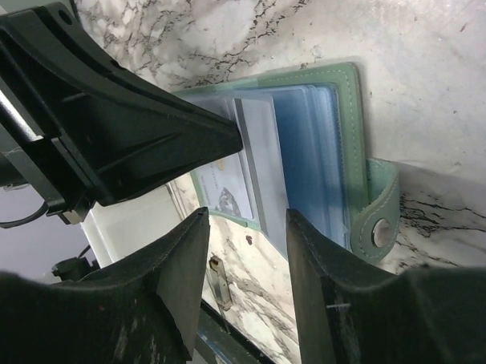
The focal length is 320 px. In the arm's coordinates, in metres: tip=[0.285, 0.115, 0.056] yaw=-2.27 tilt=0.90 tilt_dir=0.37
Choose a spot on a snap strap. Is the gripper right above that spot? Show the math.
Snap strap: at (377, 220)
Spot straight below the gripper: (286, 194)
Gap right in the image: about 0.052 m
Gap up in the image: about 0.014 m (measured in the arm's xy plane; from this camera angle, the point appears below the landing spot)
Image right, in the arm's axes = (cos(yaw), sin(yaw)) = (cos(-2.27), sin(-2.27)) = (-0.644, -0.765)
Image up, in the arm's axes = (-sin(yaw), cos(yaw)) = (0.765, -0.644)
Move = gap right * image right + gap up * image up = 0.052 * (-0.644, -0.765) + 0.014 * (0.765, -0.644) = (-0.023, -0.049) m
Target = tip + move = (0.285, 0.115) + (-0.023, -0.049) = (0.262, 0.066) m
Distance to move = sqrt((-0.023)^2 + (-0.049)^2) = 0.054 m
Lined up (within 0.02 m)? 0.054 >= 0.02, so no
